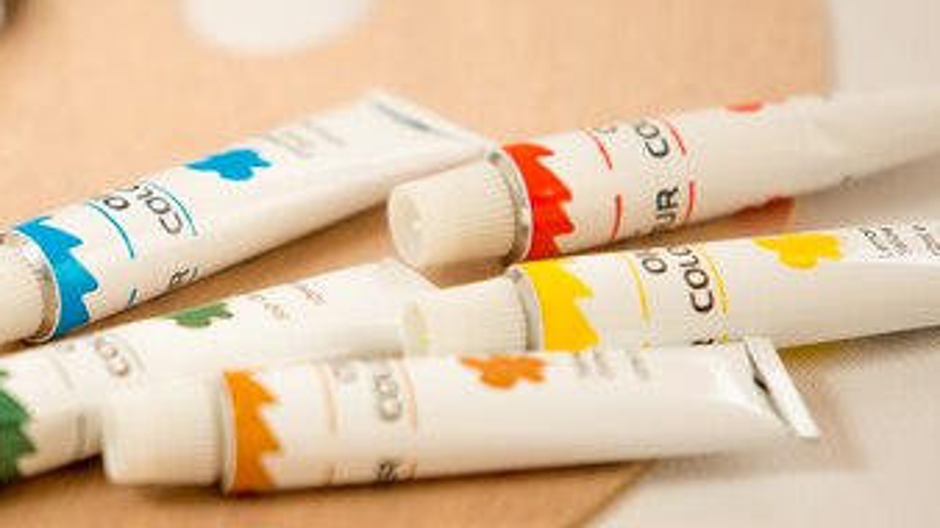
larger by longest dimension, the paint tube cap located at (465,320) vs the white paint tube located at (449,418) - the white paint tube
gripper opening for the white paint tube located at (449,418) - 1.6cm
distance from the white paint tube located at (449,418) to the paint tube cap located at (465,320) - 1.9cm
